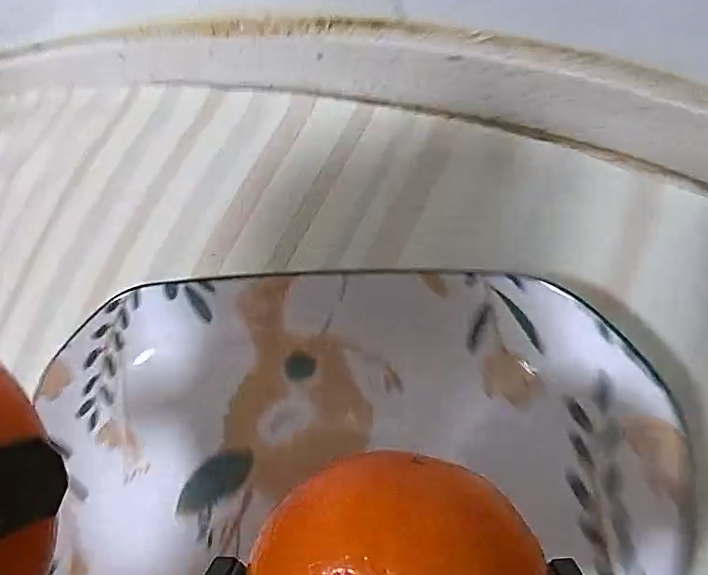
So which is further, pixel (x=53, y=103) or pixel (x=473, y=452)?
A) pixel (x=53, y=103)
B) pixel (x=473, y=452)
A) pixel (x=53, y=103)
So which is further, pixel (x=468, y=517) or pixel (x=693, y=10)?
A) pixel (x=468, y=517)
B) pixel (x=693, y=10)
B) pixel (x=693, y=10)
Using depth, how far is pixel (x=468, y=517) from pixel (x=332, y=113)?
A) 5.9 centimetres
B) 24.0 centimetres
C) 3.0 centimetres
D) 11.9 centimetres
B) 24.0 centimetres
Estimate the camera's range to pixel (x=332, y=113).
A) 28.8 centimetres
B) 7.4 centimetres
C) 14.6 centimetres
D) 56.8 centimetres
A) 28.8 centimetres
